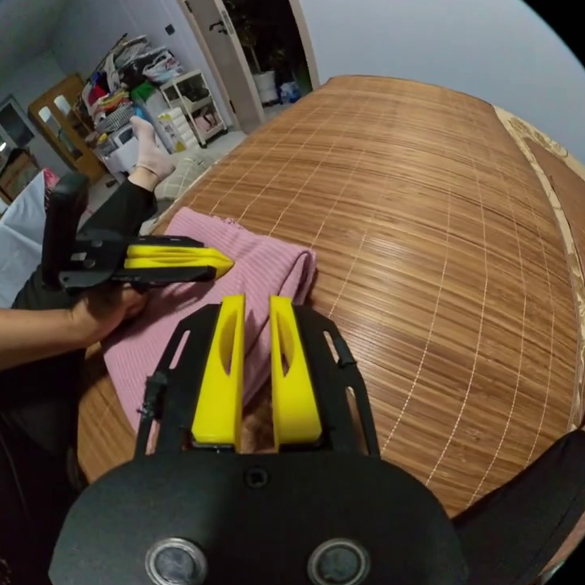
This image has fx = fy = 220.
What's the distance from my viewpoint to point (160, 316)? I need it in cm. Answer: 30.3
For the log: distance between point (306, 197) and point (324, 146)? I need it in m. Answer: 0.228
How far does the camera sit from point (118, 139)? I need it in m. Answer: 1.705
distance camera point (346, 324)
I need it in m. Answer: 0.294
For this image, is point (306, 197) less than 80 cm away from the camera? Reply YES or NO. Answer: YES
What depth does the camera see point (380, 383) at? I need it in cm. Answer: 24.9
